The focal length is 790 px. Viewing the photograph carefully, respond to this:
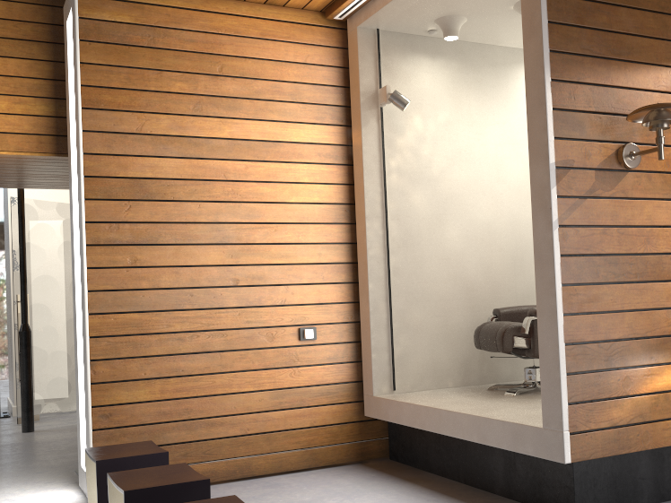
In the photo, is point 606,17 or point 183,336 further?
point 183,336

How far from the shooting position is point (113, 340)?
4710mm

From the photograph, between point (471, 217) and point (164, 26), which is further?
point (471, 217)

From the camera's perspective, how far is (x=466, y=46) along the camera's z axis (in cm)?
569

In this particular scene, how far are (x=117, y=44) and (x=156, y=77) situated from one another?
0.96 ft

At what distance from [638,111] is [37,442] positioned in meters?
5.70

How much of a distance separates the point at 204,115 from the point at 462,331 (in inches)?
88.8

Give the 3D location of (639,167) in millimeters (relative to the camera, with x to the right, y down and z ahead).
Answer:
(1468, -408, 3791)

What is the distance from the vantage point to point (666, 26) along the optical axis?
3.94 meters

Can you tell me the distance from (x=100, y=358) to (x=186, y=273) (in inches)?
27.8

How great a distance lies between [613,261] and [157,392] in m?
2.74

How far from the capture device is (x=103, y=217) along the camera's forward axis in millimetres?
4746

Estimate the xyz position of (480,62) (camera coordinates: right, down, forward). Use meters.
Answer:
(1.05, -1.37, 5.74)

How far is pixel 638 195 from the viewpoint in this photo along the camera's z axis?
12.4 ft

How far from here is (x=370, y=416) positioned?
5226 mm

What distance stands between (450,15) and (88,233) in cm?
265

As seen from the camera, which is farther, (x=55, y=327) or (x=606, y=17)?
(x=55, y=327)

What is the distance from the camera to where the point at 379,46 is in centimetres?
538

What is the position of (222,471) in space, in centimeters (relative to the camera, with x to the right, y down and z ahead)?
(-70, 136, 491)

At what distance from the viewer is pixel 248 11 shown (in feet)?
17.1

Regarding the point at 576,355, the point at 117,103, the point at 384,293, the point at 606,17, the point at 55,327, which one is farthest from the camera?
the point at 55,327

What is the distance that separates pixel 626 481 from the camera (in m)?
3.84

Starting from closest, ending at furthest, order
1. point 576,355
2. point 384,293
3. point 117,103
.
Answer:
point 576,355
point 117,103
point 384,293
